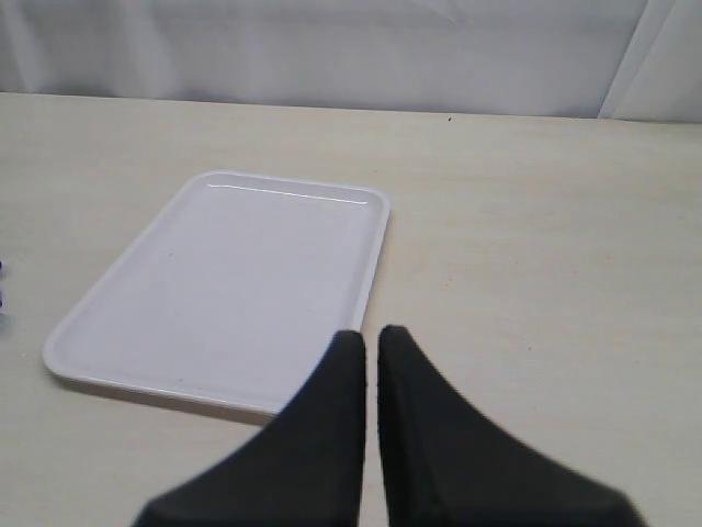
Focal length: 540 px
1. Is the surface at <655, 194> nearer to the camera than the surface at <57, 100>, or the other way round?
The surface at <655, 194> is nearer the lens.
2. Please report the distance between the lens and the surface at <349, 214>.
I'd estimate 484 mm.
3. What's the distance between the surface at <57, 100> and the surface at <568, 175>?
The distance is about 603 mm.
